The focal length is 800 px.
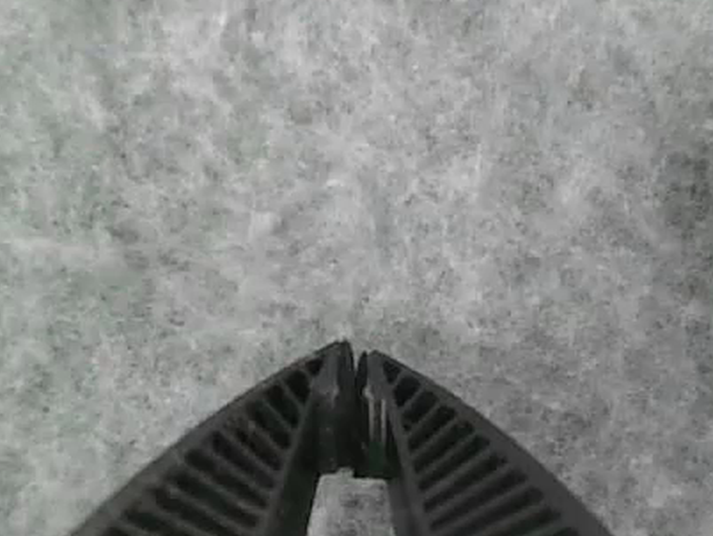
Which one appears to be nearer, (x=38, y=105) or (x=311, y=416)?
(x=311, y=416)

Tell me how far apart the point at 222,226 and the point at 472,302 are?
1.75 inches

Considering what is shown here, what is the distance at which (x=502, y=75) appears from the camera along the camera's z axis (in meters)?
0.14

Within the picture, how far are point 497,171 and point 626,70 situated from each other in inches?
1.24

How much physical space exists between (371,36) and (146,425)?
0.246 ft

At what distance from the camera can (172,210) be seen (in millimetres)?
134

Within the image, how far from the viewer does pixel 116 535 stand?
8.7cm

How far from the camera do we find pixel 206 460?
0.327 ft

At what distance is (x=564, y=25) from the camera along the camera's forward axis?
142 millimetres

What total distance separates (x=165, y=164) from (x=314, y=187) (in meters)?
0.03

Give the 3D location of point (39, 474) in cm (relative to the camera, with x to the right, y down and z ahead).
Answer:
(-4.9, 3.2, 13.1)

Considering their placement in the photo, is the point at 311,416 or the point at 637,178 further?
the point at 637,178

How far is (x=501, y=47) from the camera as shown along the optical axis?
14.1cm

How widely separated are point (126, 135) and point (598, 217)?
82 mm

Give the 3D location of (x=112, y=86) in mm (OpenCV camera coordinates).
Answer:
(-40, -30, 133)

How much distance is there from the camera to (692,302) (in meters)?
0.14

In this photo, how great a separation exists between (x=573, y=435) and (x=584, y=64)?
0.07m

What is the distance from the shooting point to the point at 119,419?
132 millimetres

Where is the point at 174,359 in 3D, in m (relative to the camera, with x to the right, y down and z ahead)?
(-0.029, 0.015, 0.133)

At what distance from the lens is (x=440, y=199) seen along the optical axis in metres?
0.14
